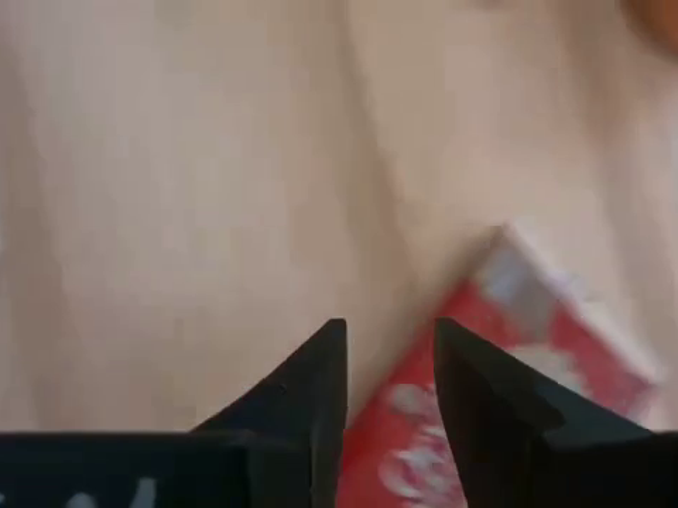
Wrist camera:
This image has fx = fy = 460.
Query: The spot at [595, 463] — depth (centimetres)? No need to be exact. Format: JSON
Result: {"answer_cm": 5}
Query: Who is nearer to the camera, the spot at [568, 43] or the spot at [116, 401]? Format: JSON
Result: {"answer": "spot at [116, 401]"}
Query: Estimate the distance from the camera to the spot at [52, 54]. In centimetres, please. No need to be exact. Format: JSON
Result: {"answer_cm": 16}
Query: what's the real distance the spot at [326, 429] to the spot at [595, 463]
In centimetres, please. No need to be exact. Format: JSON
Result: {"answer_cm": 4}
